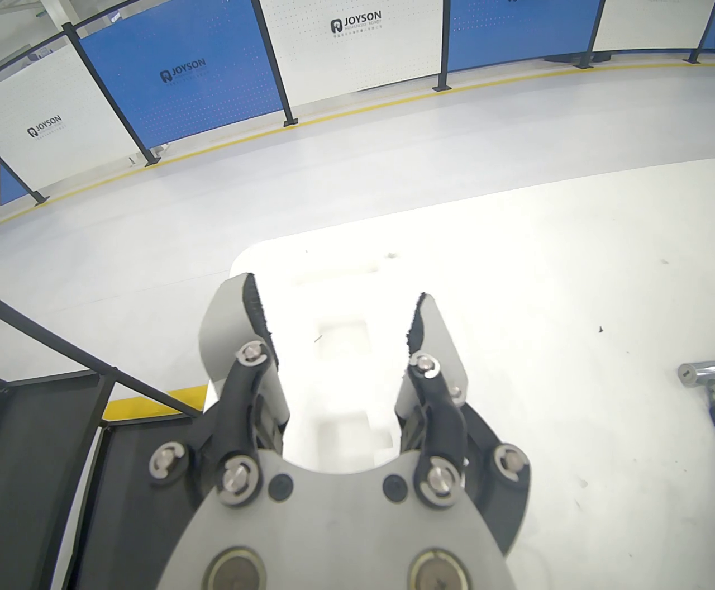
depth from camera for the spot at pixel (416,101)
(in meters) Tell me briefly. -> 2.26 m.
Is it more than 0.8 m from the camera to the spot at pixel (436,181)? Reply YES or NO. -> YES.
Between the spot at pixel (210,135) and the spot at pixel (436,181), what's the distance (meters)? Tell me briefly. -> Roughly 2.33 m.
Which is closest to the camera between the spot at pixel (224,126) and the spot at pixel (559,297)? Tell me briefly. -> The spot at pixel (559,297), it seems.
